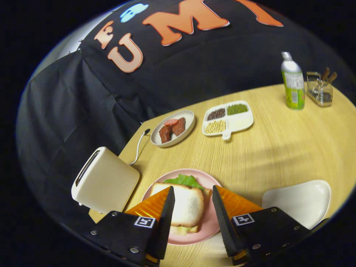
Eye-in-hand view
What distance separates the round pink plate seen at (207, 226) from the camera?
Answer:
approximately 5.9 in
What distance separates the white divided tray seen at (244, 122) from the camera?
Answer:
approximately 11.9 in
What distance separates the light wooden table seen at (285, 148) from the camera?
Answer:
approximately 7.2 in
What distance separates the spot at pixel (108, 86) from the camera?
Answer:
approximately 36.2 in
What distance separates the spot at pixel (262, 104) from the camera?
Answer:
approximately 12.9 in
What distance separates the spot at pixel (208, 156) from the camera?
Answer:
approximately 11.8 in
